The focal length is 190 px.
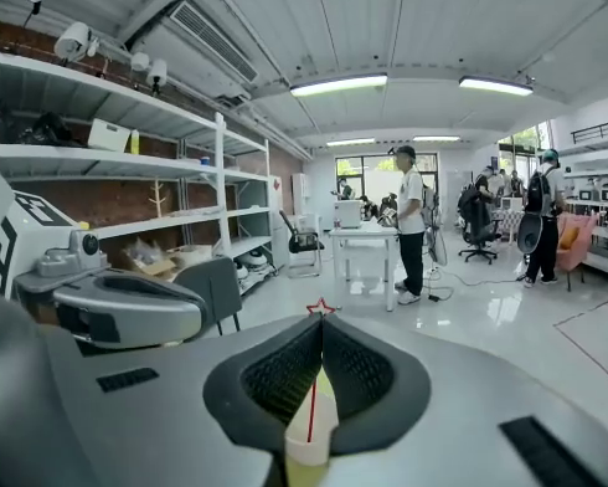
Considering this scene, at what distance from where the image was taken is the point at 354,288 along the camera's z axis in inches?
94.20

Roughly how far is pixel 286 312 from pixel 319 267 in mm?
1107

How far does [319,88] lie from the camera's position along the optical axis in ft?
6.465

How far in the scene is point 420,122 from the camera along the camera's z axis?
132.99 inches

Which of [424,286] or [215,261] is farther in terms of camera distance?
[424,286]

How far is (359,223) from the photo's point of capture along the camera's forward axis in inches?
71.37

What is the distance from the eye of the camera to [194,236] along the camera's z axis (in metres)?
2.196

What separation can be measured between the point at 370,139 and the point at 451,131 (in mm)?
2250

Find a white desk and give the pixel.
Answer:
(366, 240)

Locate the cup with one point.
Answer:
(304,450)

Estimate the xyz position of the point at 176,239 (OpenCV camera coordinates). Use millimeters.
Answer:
(-1487, -22, 2000)

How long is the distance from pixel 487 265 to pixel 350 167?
4.402 metres

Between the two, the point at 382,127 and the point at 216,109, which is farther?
the point at 382,127

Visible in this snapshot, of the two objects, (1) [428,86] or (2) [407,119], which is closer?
(1) [428,86]

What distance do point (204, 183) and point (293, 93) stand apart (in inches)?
67.23

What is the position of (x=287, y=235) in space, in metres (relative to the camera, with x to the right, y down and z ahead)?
(-0.317, -0.148, 3.530)

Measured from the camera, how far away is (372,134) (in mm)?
4201

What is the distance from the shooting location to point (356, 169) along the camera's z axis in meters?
5.277

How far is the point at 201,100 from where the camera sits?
1990mm
